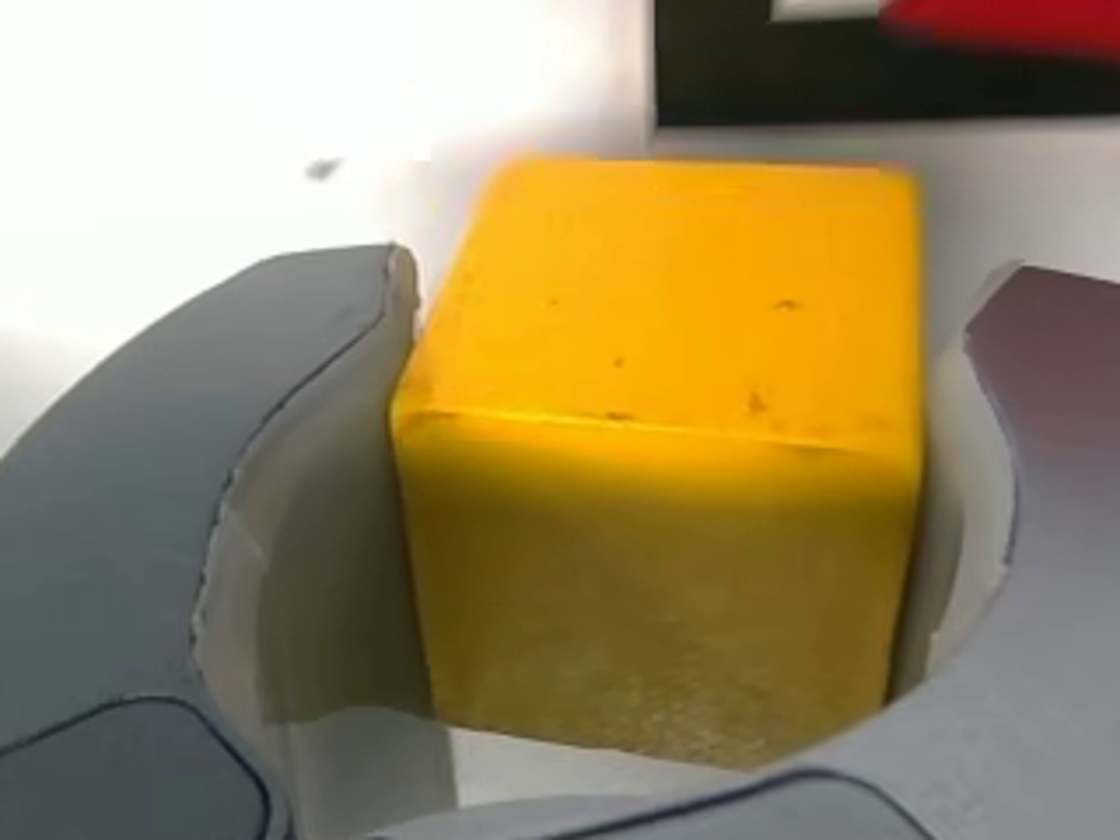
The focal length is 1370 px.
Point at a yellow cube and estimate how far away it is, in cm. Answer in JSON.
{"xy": [659, 393], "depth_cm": 10.4}
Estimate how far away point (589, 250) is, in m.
0.121
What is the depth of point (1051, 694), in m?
0.066
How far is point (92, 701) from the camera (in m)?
0.076
